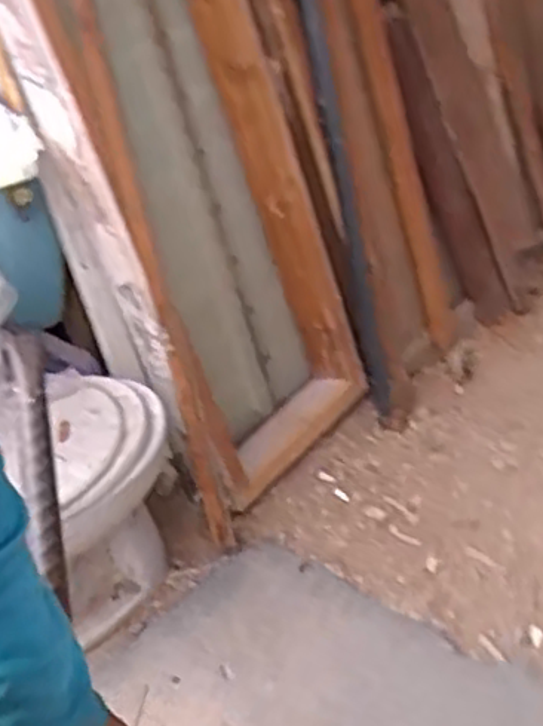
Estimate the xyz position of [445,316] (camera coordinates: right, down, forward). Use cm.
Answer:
(44.5, -11.7, 245.9)

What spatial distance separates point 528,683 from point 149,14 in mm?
1436

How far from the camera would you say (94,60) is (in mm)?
1545

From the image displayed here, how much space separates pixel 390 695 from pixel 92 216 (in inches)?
38.43

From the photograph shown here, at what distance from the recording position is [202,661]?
5.171 ft

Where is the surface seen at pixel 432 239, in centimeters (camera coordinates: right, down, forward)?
(40.6, -31.2, 244.0)

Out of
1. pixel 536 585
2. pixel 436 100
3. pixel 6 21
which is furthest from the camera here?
pixel 436 100

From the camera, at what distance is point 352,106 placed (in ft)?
7.674

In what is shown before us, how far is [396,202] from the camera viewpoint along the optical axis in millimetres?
2408

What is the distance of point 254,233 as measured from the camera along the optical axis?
2032 mm

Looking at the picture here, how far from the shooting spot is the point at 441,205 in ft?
8.013

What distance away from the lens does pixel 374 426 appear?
84.17 inches

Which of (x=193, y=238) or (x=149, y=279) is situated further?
(x=193, y=238)

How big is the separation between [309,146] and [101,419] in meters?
0.789

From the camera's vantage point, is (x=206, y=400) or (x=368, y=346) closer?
(x=206, y=400)

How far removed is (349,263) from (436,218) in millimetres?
446

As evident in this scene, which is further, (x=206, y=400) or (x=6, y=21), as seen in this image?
(x=206, y=400)

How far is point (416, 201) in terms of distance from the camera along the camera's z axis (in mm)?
2409

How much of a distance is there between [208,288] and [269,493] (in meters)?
0.464

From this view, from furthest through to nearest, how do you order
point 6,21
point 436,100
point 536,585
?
point 436,100
point 536,585
point 6,21

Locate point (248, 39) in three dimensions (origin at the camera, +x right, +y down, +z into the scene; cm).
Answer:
(-4.8, -63.5, 186.6)

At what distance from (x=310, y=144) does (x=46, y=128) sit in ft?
1.990

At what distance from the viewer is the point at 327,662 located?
61.29 inches
